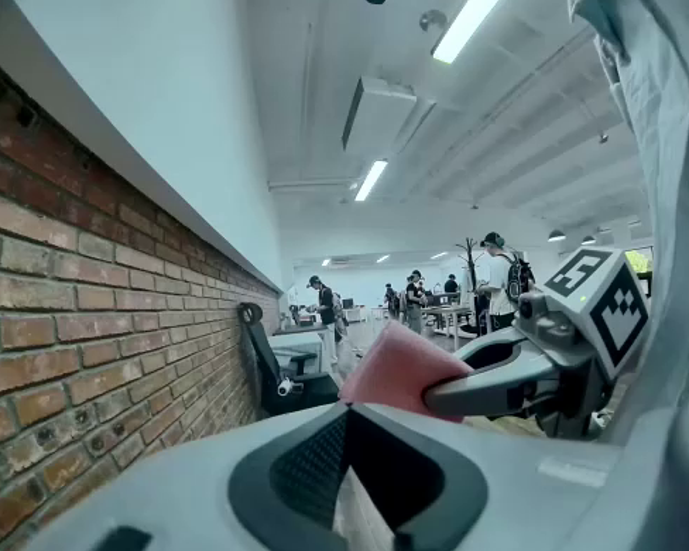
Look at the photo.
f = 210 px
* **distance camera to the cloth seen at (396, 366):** 15.5 cm.
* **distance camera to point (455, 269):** 479.3 cm.
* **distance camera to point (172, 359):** 57.3 cm.
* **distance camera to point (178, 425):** 48.3 cm.
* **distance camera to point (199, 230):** 79.3 cm.
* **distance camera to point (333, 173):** 336.2 cm.
